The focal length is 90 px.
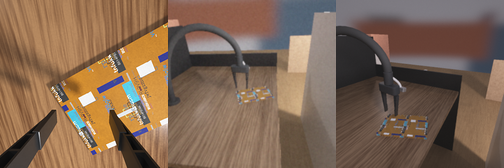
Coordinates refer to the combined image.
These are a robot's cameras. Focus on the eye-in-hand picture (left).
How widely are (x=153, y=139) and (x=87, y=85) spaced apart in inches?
7.40

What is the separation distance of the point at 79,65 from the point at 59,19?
8.2 centimetres

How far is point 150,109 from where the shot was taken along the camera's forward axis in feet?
0.531

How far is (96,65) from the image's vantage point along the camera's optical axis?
0.154 meters

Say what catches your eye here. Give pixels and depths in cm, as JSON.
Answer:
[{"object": "book", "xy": [135, 86], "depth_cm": 15.6}]

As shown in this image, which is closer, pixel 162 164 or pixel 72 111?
pixel 72 111

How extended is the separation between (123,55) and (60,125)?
18.9cm

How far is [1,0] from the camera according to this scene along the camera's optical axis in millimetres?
156

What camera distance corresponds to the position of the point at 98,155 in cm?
20.2

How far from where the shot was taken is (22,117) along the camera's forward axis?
0.646 feet

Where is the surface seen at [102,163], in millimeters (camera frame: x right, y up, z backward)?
(44, -186, -206)

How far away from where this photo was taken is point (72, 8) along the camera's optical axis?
0.149 m

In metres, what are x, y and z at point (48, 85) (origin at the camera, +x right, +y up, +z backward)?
(-0.068, -0.002, -0.178)

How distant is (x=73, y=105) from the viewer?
17.2cm

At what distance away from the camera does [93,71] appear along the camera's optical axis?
15.6cm

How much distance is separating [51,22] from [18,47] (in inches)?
2.95
